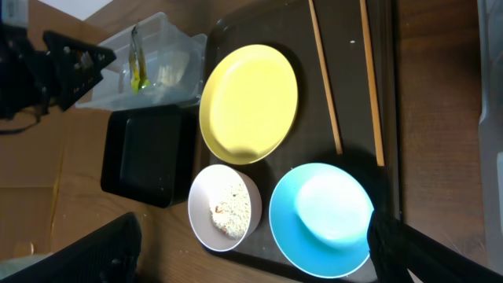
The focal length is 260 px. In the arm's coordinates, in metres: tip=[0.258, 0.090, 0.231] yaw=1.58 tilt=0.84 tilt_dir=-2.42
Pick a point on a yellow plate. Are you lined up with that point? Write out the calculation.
Yellow plate: pixel (248, 101)
Spot straight below the gripper: (369, 203)
Error right in the image ~ -0.173 m
Error up in the image ~ 0.149 m
Image right, in the arm's axes = (cos(yaw), sin(yaw)) = (cos(1.58), sin(1.58)) = (-0.009, 1.000)
Image up, in the arm's axes = (-sin(yaw), cos(yaw)) = (-1.000, -0.009)
Move = error right * image right + error up * image up = -0.173 * (-0.009, 1.000) + 0.149 * (-1.000, -0.009) = (-0.147, -0.174) m
Goal = tip + move = (0.258, 0.090) + (-0.147, -0.174) = (0.111, -0.084) m
Length of the move = sqrt((-0.147)**2 + (-0.174)**2) = 0.228 m
Lined up (within 0.02 m)? 0.228 >= 0.02, so no
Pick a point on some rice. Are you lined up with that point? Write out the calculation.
Rice: pixel (229, 207)
Spot straight below the gripper: (369, 203)
Error right in the image ~ -0.202 m
Error up in the image ~ -0.016 m
Image right, in the arm's axes = (cos(yaw), sin(yaw)) = (cos(1.58), sin(1.58)) = (-0.009, 1.000)
Image up, in the arm's axes = (-sin(yaw), cos(yaw)) = (-1.000, -0.009)
Move = error right * image right + error up * image up = -0.202 * (-0.009, 1.000) + (-0.016) * (-1.000, -0.009) = (0.018, -0.202) m
Goal = tip + move = (0.258, 0.090) + (0.018, -0.202) = (0.276, -0.112) m
Length of the move = sqrt(0.018**2 + (-0.202)**2) = 0.203 m
Lined up (within 0.02 m)? 0.203 >= 0.02, so no
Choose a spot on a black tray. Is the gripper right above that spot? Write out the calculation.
Black tray: pixel (271, 23)
Spot straight below the gripper: (369, 203)
Error right in the image ~ -0.128 m
Error up in the image ~ 0.265 m
Image right, in the arm's axes = (cos(yaw), sin(yaw)) = (cos(1.58), sin(1.58)) = (-0.009, 1.000)
Image up, in the arm's axes = (-sin(yaw), cos(yaw)) = (-1.000, -0.009)
Move = error right * image right + error up * image up = -0.128 * (-0.009, 1.000) + 0.265 * (-1.000, -0.009) = (-0.264, -0.130) m
Goal = tip + move = (0.258, 0.090) + (-0.264, -0.130) = (-0.006, -0.040) m
Length of the move = sqrt((-0.264)**2 + (-0.130)**2) = 0.294 m
Lined up (within 0.02 m)? 0.294 >= 0.02, so no
